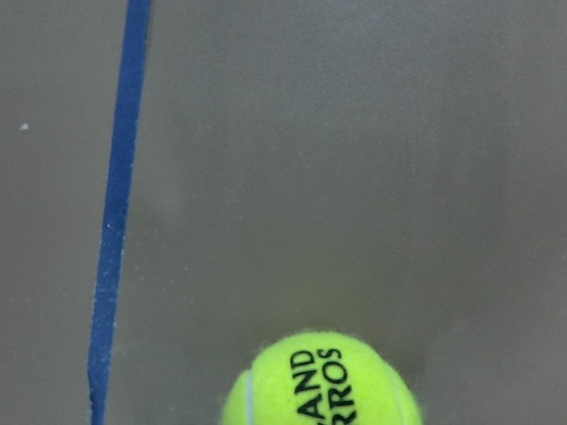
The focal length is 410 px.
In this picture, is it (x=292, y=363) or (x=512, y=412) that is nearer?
(x=292, y=363)

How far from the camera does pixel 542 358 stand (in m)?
0.18

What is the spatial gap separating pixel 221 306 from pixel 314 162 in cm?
7.3

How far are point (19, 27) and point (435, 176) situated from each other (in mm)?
177

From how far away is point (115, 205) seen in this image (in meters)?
0.17

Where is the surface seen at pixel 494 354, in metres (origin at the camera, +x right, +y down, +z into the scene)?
(0.092, 0.062, 0.177)

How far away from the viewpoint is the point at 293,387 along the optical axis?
0.12 metres

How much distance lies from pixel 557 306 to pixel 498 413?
0.177ft

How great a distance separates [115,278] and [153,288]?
17 mm

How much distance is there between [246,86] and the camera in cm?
16.4

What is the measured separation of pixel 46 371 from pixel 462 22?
0.23m

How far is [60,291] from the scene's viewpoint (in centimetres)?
17.7

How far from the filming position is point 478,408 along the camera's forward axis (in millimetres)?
181

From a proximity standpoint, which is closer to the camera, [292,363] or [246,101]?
[292,363]

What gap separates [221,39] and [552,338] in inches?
7.38

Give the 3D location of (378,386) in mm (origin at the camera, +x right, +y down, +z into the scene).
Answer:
(29, 54, 125)

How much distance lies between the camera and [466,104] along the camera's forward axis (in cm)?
16.3

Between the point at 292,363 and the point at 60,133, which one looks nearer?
the point at 292,363

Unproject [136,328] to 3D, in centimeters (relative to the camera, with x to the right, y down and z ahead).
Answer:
(-6.4, 5.1, 17.8)

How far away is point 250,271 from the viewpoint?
0.572ft

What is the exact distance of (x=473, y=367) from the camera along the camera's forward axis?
0.584ft
